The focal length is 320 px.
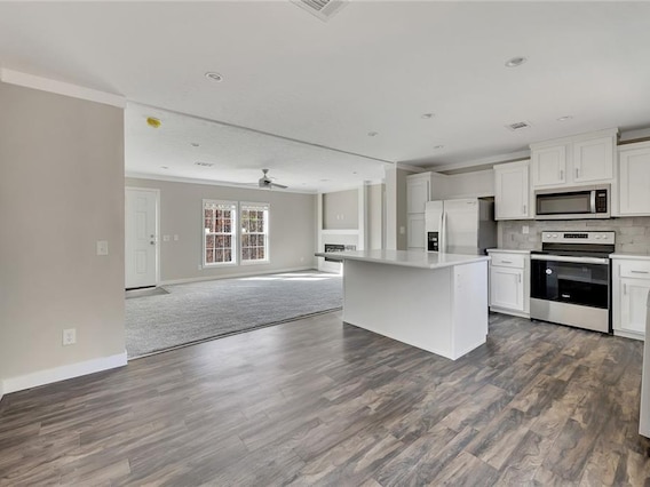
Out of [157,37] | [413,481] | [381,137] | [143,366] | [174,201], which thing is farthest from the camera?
[174,201]

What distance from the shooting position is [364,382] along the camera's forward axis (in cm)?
258

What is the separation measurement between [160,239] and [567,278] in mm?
7494

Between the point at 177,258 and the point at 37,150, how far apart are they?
520cm

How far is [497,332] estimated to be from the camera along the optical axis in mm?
3815

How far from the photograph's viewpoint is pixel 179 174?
687cm

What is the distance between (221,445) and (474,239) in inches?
164

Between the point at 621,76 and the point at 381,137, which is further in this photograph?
the point at 381,137

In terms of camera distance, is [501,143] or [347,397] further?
[501,143]

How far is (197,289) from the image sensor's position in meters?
6.62

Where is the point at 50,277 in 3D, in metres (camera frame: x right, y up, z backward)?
(-2.20, -0.27, -2.61)

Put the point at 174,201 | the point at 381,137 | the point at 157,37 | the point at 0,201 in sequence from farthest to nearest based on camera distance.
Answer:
the point at 174,201
the point at 381,137
the point at 0,201
the point at 157,37

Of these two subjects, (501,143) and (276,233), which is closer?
(501,143)

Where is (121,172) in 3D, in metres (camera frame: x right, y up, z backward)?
(-1.86, 0.65, -2.95)

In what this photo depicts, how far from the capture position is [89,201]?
2.77 meters

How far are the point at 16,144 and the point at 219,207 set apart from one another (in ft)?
18.8

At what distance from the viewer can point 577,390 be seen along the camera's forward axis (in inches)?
95.1

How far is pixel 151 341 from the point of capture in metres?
3.56

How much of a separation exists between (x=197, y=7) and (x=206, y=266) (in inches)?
270

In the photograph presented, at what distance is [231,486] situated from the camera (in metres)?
1.54

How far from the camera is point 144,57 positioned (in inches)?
90.0

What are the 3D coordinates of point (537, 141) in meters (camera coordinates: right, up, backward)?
(2.81, 1.35, -4.19)

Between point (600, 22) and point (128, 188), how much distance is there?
752cm
